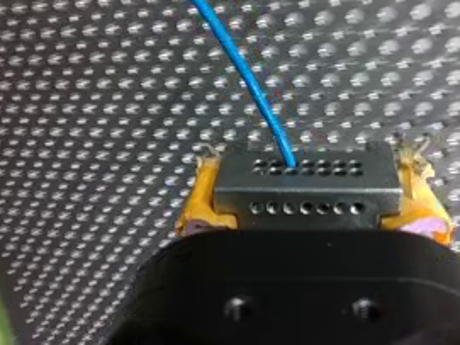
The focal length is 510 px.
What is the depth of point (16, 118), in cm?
43.5
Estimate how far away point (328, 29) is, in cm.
32.6
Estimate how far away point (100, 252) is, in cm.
46.7
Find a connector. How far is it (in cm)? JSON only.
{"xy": [304, 175], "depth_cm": 12.2}
